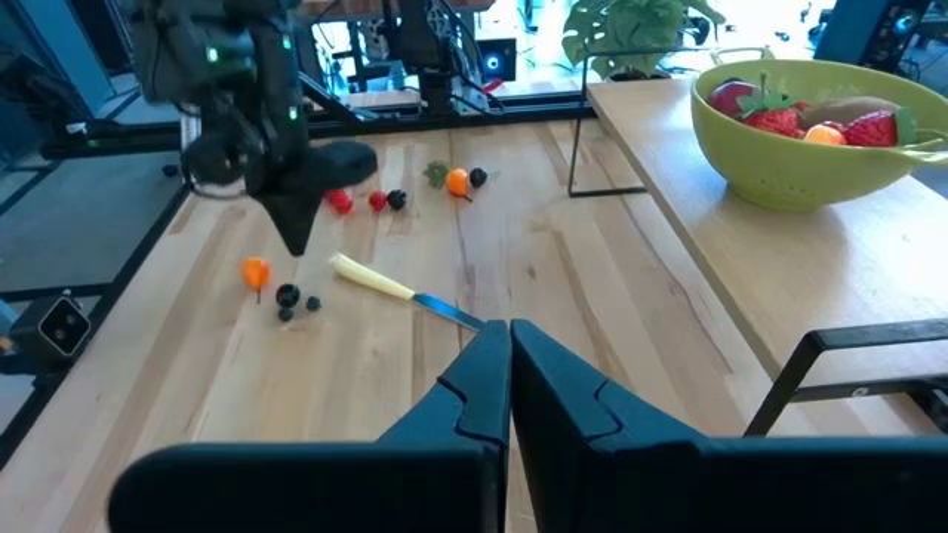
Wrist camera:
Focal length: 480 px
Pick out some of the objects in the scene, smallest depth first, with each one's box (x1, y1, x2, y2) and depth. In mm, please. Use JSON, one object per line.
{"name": "black metal bracket", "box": [745, 318, 948, 437], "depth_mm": 233}
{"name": "red strawberry", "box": [843, 111, 898, 147], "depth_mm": 265}
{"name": "orange berry", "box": [804, 124, 847, 145], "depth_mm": 279}
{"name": "green bowl", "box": [692, 55, 948, 212], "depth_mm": 293}
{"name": "brown kiwi", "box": [800, 96, 899, 130], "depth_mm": 296}
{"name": "red strawberry", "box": [744, 108, 798, 138], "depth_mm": 306}
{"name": "black berry", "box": [276, 284, 301, 308], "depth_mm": 478}
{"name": "orange fruit", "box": [241, 256, 271, 292], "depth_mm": 500}
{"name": "knife with blue blade", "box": [329, 253, 484, 332], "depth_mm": 518}
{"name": "orange fruit", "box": [446, 169, 468, 197], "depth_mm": 627}

